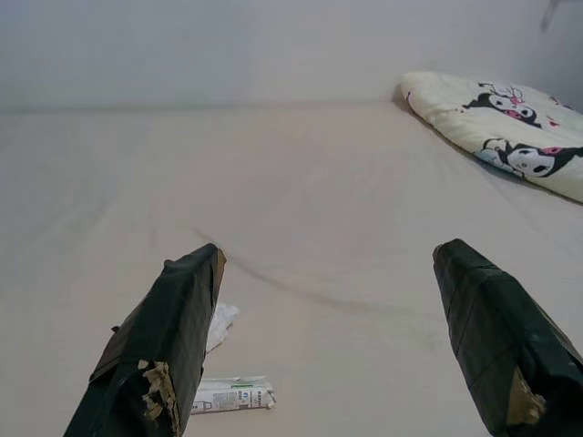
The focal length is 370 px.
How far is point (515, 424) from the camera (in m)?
0.067
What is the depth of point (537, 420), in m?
0.062
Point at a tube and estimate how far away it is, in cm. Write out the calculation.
Position in the image: (232, 396)
Endpoints: (232, 378), (234, 409)
Size in pixels = sqrt((234 - 232)^2 + (409 - 378)^2) = 31 px
Actual size ≈ 3.0 cm
Depth = focal length * actual size / size in pixels = 370 * 3.0 / 31 = 35.8 cm
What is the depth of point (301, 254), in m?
0.550
